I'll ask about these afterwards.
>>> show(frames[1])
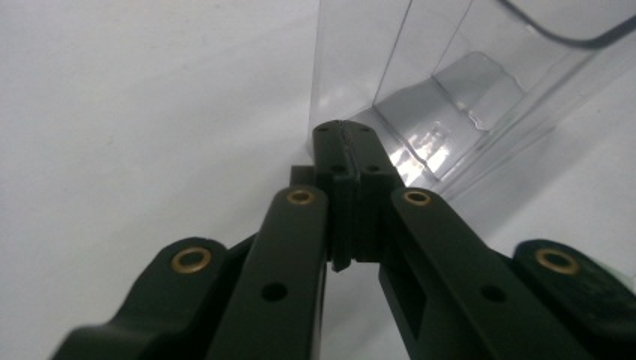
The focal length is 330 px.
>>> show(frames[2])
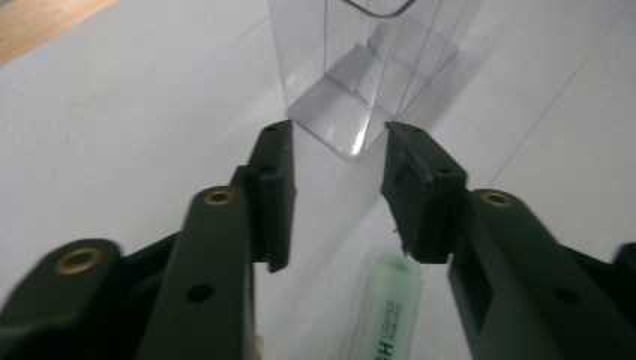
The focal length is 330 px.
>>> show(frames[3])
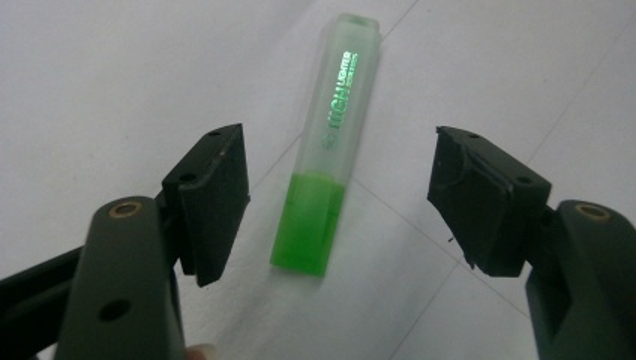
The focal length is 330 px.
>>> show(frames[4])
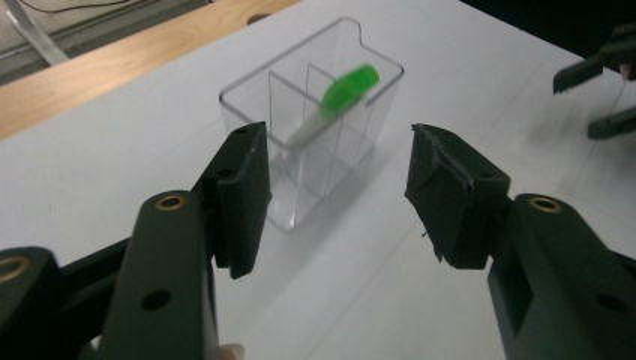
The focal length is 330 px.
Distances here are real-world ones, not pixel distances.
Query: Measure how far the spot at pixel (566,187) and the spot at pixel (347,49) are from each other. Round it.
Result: 0.24 m
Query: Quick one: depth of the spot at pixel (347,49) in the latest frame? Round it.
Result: 0.26 m
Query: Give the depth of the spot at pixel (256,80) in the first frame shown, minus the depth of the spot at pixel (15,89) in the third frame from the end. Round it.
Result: -0.05 m
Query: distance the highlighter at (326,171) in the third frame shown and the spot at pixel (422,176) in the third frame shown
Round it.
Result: 0.05 m
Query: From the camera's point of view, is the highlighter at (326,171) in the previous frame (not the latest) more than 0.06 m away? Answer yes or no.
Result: yes
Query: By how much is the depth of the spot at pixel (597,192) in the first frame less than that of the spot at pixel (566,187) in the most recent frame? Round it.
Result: 0.15 m
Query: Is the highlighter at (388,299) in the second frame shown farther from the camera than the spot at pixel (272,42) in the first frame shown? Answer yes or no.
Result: no
